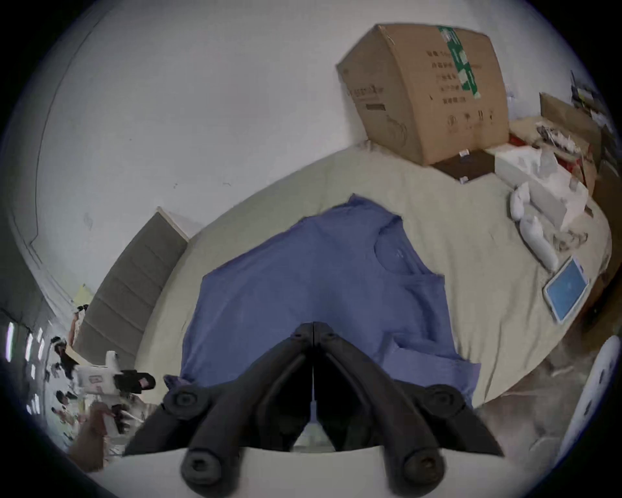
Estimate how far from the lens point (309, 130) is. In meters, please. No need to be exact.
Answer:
About 0.91 m.
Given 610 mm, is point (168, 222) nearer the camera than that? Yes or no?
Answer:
no
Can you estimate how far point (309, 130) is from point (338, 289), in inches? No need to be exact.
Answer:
I'd say 37 in.
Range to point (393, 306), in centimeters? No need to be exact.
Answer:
About 27 cm from the camera.
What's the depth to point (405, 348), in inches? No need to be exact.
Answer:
9 in.
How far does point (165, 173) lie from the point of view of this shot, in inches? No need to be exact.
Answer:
The depth is 37 in.
